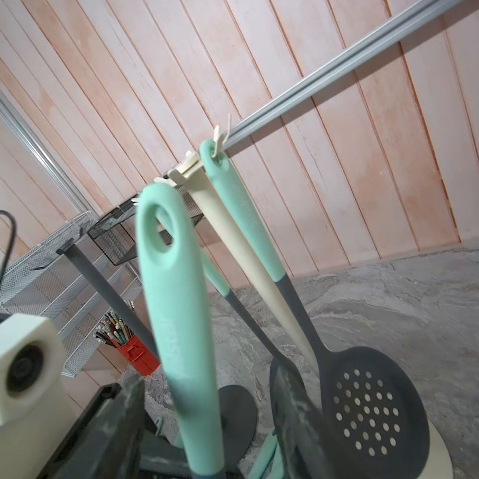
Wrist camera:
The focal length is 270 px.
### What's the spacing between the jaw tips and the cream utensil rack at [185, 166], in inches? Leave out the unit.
6

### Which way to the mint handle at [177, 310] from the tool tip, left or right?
left

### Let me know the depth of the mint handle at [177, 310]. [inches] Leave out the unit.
3

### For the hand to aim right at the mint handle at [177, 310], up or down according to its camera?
up

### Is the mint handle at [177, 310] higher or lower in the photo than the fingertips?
higher

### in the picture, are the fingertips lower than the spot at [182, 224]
yes

